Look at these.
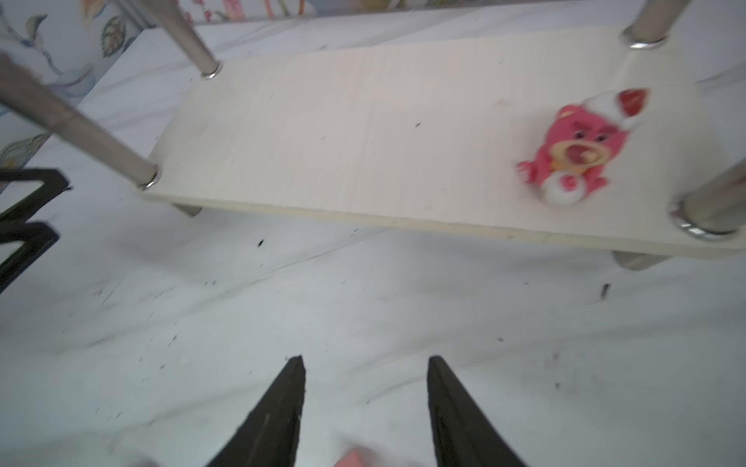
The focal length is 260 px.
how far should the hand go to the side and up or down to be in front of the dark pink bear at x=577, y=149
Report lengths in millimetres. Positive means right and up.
+122, +55
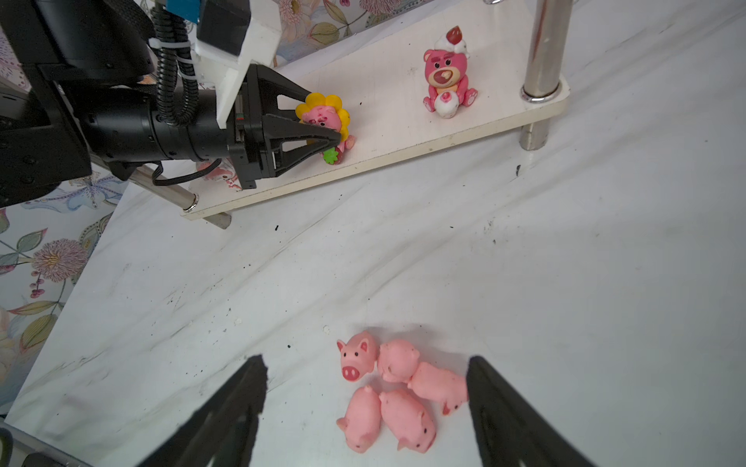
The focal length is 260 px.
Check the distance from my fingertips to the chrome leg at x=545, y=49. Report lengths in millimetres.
239
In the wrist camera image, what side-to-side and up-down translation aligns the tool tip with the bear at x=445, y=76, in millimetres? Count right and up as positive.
+75, +89
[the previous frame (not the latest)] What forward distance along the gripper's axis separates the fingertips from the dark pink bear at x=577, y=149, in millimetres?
84
